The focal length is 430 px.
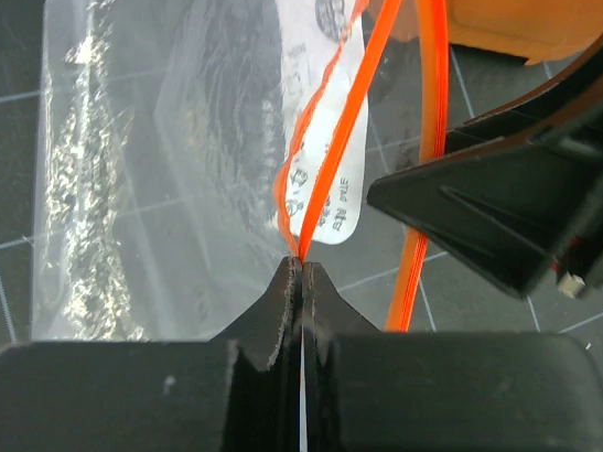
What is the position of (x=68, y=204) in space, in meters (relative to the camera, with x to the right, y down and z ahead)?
(-0.177, -0.016, 0.330)

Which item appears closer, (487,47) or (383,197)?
(383,197)

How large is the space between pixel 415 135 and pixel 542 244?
0.828ft

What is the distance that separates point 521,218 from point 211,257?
0.785 feet

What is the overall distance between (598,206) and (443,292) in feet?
0.836

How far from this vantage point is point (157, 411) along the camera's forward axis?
1.24 inches

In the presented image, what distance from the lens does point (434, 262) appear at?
1.279 ft

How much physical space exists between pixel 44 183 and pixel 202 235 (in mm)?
123

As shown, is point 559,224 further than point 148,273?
No

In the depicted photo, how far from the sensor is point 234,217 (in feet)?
1.144

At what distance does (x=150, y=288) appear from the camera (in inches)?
13.26

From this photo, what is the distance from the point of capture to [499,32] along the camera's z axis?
36.1 cm

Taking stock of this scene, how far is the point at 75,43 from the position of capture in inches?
13.44

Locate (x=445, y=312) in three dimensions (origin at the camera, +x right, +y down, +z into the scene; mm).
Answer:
(130, 78, 388)

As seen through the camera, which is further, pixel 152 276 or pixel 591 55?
pixel 152 276

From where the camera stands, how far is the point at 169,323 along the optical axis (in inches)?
13.28

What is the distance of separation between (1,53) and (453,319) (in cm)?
42.9

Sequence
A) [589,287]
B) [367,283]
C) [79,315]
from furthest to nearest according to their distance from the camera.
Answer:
1. [367,283]
2. [79,315]
3. [589,287]

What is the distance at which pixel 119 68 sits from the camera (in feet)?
1.136

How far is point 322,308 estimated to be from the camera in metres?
0.104

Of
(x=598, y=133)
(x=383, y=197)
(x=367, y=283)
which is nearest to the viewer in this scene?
(x=598, y=133)

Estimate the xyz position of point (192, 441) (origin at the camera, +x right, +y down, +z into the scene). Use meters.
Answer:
(-0.008, 0.016, 0.032)

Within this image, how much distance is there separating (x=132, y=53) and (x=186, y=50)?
4.3cm
